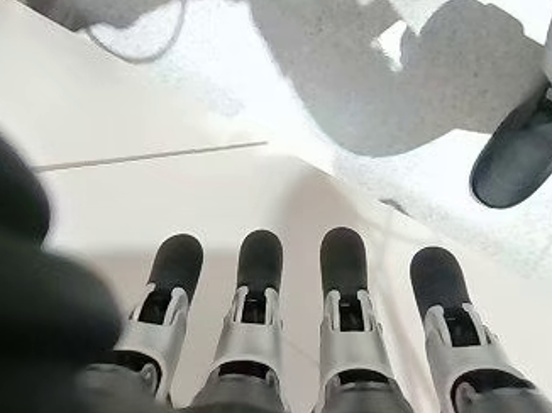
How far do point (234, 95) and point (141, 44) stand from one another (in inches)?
4.94

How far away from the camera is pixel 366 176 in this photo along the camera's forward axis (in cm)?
55.3

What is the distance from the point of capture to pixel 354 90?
1.792ft

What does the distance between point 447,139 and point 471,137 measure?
22mm

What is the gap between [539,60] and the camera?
19.76 inches

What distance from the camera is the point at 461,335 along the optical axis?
97mm

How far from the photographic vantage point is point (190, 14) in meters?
0.578

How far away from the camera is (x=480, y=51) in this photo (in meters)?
0.515

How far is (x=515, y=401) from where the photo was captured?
0.260 feet

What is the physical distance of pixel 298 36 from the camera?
1.816 feet

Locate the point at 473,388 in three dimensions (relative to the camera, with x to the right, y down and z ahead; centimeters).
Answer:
(3.3, 3.1, 8.4)

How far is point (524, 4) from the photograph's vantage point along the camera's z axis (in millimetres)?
500

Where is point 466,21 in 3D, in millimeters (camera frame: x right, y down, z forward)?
(184, -178, 515)

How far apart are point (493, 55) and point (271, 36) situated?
0.223 metres

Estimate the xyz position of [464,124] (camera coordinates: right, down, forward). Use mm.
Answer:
(190, -81, 525)
